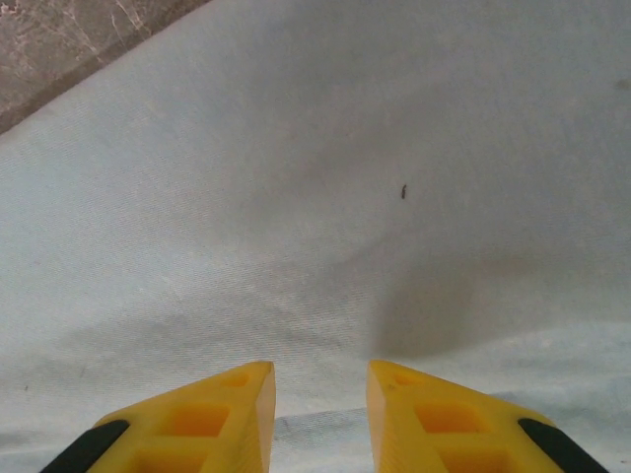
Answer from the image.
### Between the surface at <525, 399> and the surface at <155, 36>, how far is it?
Roughly 14.9 cm

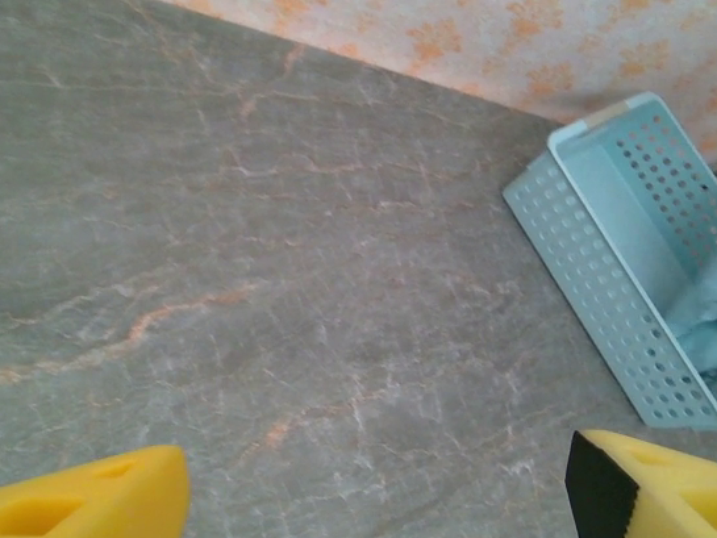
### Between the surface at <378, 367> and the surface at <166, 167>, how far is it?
Roughly 21.6 cm

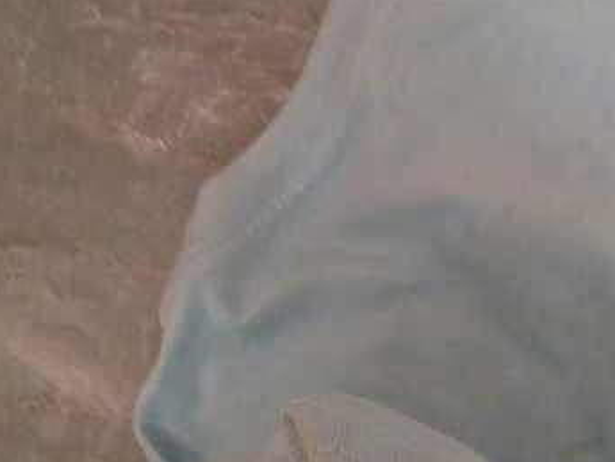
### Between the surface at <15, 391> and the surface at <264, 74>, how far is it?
Roughly 15.2 cm

